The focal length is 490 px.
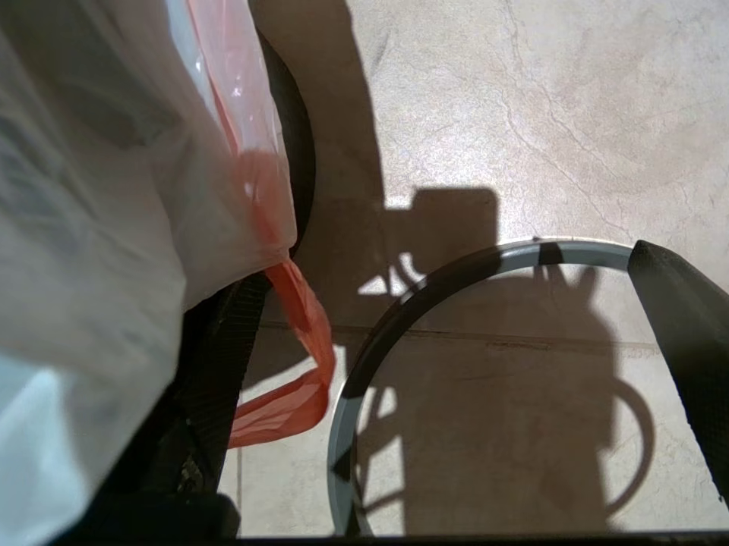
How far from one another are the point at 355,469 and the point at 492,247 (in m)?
0.153

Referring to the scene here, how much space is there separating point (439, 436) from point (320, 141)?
18.1 centimetres

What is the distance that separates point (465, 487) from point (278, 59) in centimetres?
26.4

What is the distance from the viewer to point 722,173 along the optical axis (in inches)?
9.34

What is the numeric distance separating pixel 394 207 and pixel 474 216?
4.4cm

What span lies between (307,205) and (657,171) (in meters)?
0.189

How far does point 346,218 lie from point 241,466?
0.163 m

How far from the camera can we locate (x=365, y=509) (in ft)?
0.959

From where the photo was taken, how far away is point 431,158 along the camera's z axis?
0.857 feet

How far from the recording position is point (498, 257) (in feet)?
0.851

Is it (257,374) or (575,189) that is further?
(257,374)

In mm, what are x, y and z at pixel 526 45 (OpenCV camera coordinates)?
(84, -119, 246)

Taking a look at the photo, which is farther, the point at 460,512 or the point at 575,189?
the point at 460,512

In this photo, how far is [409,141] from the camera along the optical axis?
0.262 m

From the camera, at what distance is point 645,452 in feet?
0.866

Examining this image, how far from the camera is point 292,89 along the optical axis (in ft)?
0.870

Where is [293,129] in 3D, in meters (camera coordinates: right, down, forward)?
(-0.037, -0.077, 0.267)

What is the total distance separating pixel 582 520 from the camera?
0.278m

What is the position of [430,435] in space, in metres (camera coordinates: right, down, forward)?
(0.039, 0.095, 0.283)

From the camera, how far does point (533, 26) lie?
0.802 ft
